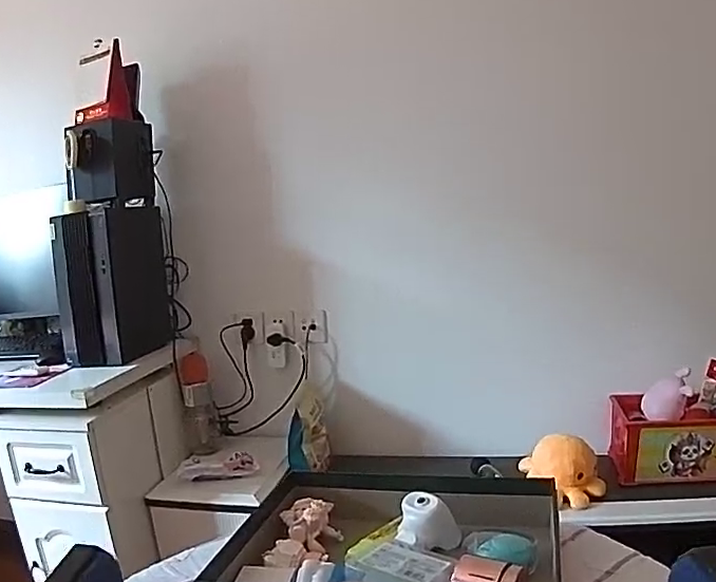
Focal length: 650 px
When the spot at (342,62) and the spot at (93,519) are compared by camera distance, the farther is the spot at (342,62).
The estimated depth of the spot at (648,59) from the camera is 1.5 m.
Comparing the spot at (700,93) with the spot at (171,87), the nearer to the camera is the spot at (700,93).
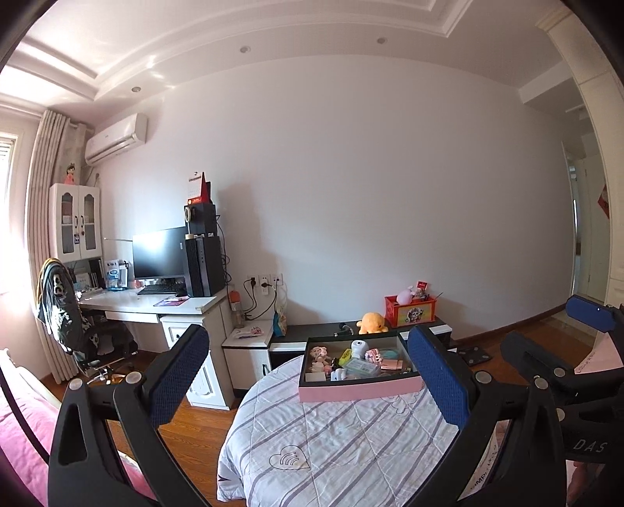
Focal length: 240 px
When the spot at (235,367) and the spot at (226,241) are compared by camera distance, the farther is the spot at (226,241).
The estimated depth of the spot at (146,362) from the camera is 1.7 m.
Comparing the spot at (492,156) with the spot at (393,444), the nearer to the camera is the spot at (393,444).
